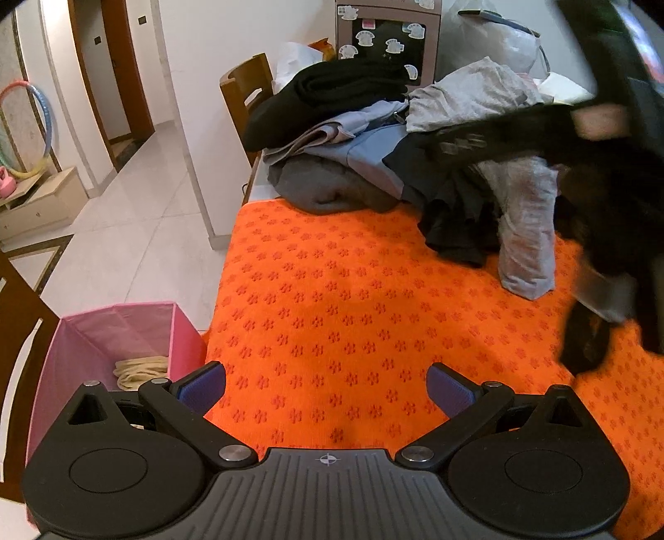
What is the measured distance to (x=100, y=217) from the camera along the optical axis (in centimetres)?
173.8

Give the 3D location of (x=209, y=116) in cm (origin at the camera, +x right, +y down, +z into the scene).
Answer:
(-43.0, -62.3, 93.9)

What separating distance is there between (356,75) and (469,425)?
1.313 ft

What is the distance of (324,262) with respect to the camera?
32.5 cm

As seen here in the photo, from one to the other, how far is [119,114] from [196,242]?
8.320 ft

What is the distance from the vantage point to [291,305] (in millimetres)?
291

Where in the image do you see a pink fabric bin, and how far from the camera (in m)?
(112, 345), 0.502 m

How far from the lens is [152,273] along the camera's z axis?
137.5cm

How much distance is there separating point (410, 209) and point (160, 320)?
41.6 cm

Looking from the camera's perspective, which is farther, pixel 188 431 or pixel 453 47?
pixel 453 47

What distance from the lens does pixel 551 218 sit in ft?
0.822

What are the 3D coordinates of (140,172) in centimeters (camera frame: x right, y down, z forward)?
(-155.6, -96.5, 210.0)

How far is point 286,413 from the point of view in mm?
225

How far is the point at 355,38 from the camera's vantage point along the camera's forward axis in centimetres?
59.5

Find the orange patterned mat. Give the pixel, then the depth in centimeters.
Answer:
[353,299], 29.5 centimeters

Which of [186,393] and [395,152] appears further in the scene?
[395,152]

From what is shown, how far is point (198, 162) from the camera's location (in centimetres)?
108.5

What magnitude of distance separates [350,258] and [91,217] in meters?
2.319

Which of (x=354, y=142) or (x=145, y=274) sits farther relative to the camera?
(x=145, y=274)

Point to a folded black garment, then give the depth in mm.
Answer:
(328, 96), 298 mm
